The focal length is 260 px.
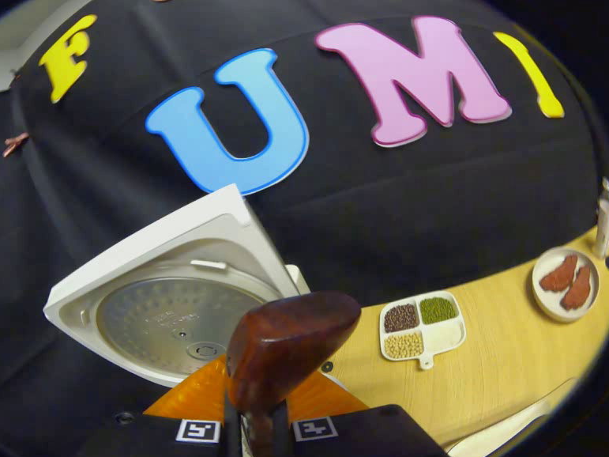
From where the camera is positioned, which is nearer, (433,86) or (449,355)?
(449,355)

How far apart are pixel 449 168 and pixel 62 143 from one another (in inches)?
36.94

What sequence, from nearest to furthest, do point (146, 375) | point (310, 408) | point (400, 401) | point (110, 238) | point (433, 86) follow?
point (310, 408) < point (146, 375) < point (400, 401) < point (433, 86) < point (110, 238)

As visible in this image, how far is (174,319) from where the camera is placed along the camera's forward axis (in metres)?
0.181

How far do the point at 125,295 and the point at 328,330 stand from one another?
0.175 m

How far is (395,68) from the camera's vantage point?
382 millimetres

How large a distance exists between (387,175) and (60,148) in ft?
2.635

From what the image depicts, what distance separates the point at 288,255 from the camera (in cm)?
59.2

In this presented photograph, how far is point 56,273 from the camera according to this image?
491 mm

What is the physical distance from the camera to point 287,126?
0.453 meters

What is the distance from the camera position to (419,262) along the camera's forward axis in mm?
570

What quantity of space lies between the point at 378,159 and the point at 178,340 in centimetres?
47.3

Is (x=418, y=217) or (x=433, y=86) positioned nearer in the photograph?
(x=433, y=86)

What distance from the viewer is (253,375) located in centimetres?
6.4

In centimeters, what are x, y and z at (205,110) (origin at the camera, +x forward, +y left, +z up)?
(43.9, 18.7, 27.8)

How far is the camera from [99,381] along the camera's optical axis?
0.549 m

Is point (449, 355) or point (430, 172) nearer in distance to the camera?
point (449, 355)

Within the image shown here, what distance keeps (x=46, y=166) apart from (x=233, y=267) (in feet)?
2.289

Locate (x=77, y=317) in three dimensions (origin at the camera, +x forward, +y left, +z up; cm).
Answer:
(14.7, 20.1, -9.2)

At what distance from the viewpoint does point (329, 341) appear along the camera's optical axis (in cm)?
6.1

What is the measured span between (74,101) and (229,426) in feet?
2.579

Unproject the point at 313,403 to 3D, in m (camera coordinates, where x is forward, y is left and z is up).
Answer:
(0.079, -0.008, -0.078)

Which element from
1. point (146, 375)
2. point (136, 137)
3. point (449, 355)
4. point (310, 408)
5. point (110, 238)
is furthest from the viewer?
point (110, 238)
